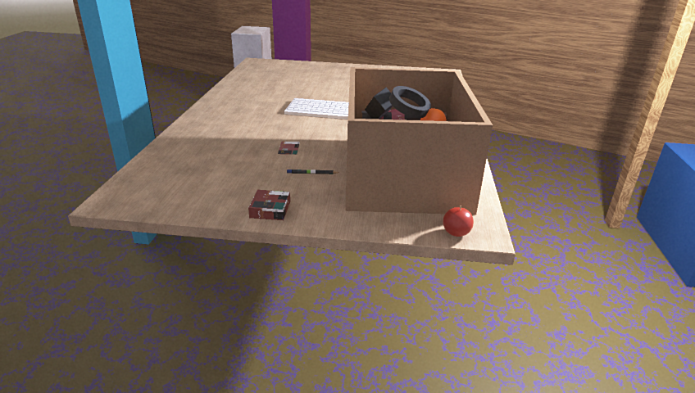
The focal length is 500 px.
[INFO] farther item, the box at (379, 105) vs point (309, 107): point (309, 107)
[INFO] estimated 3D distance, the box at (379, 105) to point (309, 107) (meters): 0.46
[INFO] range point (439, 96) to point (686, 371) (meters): 1.29
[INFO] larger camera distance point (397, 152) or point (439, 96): point (439, 96)
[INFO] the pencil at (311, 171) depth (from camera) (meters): 1.29
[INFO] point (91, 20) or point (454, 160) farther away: point (91, 20)
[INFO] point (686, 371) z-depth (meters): 1.69
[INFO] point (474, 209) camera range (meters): 1.13
